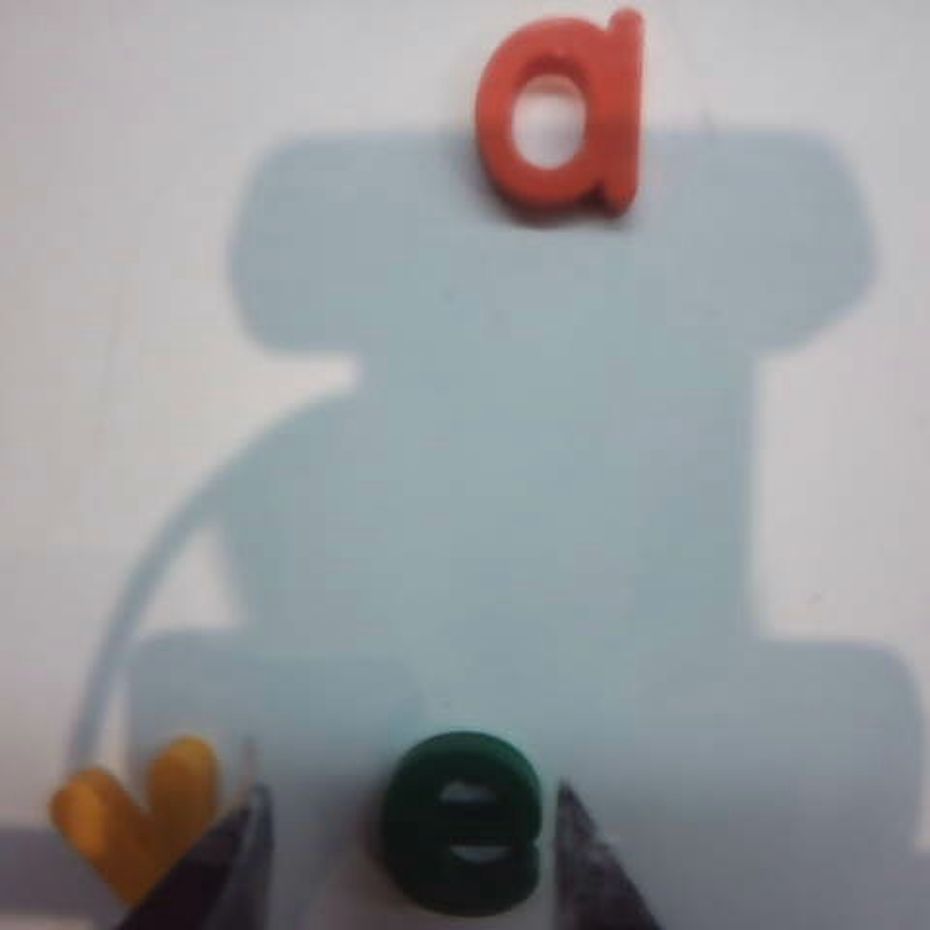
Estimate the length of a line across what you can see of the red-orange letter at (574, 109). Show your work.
Actual size ~ 2.0 cm
Edge pixels: (477, 106), (638, 111)
Size in the image = sqrt((638 - 477)**2 + (111 - 106)**2) = 161 px
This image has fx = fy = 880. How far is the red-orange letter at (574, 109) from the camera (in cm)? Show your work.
Distance = focal length * actual size / size in the image = 880 * 2.0 / 161 = 10.9 cm
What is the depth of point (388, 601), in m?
0.120
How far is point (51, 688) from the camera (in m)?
0.123
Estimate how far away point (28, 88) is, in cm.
11.6
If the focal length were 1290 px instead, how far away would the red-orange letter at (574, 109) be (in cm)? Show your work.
Distance = focal length * actual size / size in the image = 1290 * 2.0 / 161 = 16.0 cm
